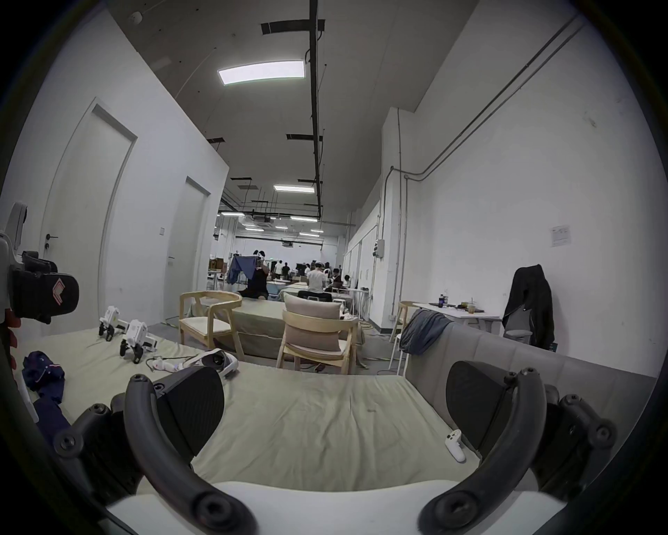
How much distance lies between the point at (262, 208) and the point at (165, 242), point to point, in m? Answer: 6.94
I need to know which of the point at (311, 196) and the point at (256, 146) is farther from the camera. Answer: point at (311, 196)
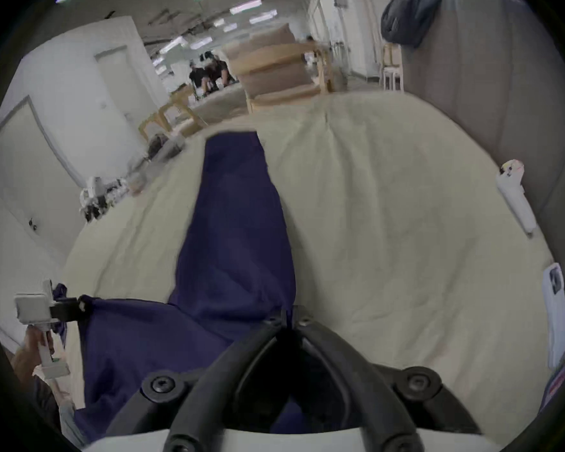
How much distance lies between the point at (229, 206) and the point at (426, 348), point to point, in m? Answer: 0.28
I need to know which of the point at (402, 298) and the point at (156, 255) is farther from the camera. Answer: point at (156, 255)
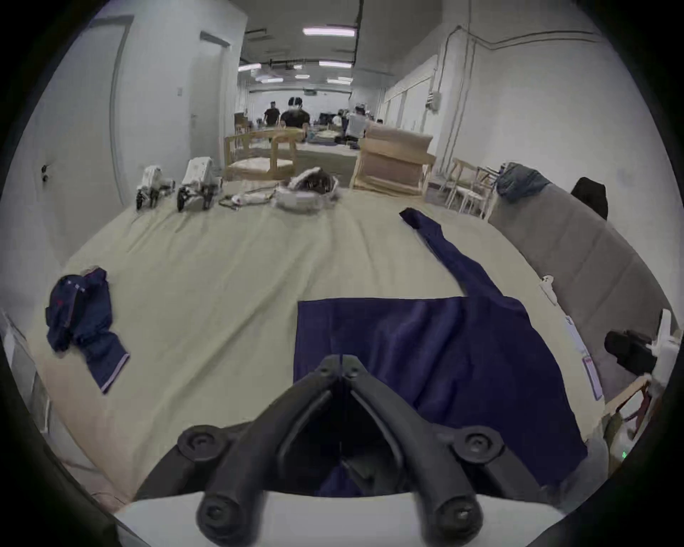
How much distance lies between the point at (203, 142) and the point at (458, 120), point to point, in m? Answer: 4.05
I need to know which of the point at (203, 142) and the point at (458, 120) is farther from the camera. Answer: point at (458, 120)
